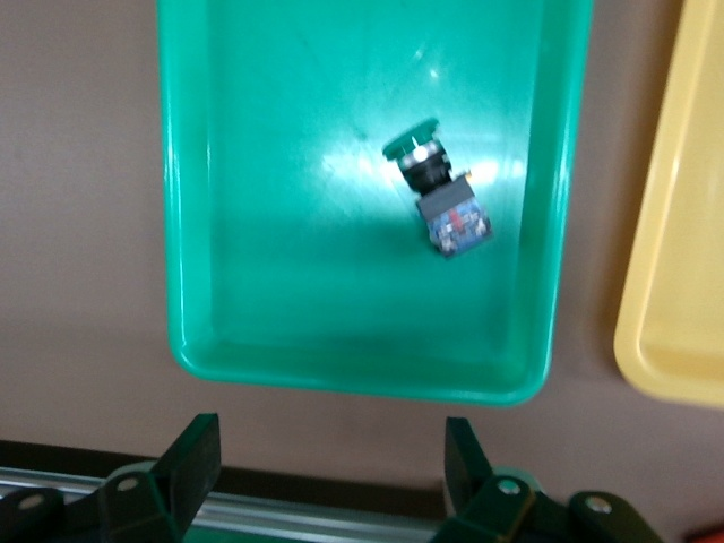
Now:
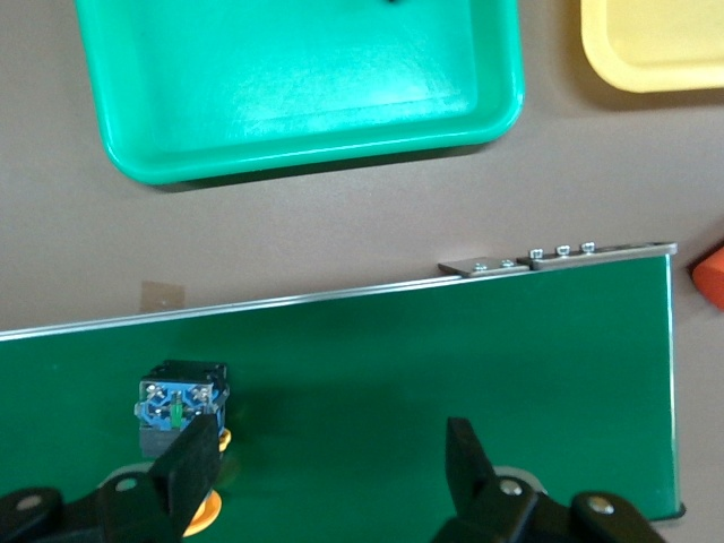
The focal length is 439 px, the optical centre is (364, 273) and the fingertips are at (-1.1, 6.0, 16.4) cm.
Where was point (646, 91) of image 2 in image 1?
[666, 399]
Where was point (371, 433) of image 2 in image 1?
out of view
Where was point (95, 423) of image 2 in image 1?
out of view
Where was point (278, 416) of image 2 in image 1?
out of view
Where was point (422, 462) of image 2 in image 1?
out of view
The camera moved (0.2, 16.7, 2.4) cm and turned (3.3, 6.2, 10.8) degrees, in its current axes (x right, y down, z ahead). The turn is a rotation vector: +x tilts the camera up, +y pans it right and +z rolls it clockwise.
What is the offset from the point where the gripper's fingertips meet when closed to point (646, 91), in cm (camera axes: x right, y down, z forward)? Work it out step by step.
In image 1: (666, 399)
Lens distortion: small
With the camera's turn undone = (666, 399) rotated by (-3.3, -6.2, -10.8) degrees = (623, 365)
Disparity in y = 365 - 91 = 274 px
Pixels from centre = 365 - 273 = 92 px
Depth = (focal length × move down - pixels from centre × move ahead) / disparity = (439 × 16.7 - 92 × 2.4) / 274 = (7331.3 - 220.8) / 274 = 7110.5 / 274 = 26.0 cm
Right of the camera ≈ 16.9 cm
Down from the camera ≈ -10.9 cm
From the fingertips = (right, down, depth) - fingertips = (16.9, -10.9, 26.0) - (-1.1, 6.0, 16.4) = (18.0, -16.9, 9.6) cm
Would closing now pinch that exact spot? no
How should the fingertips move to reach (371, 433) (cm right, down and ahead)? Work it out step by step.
In image 1: out of view, so can't triangulate
Depth by eye ≈ 23.3 cm
Right of the camera = (x - centre x) × depth / focal length = (371 - 364) × 23.3 / 439 = 0.4 cm
Down from the camera = (y - centre y) × depth / focal length = (433 - 273) × 23.3 / 439 = 8.5 cm
From the fingertips = (right, down, depth) - fingertips = (0.4, 8.5, 23.3) - (-1.1, 6.0, 16.4) = (1.5, 2.5, 6.9) cm
Would closing now pinch that exact spot? no
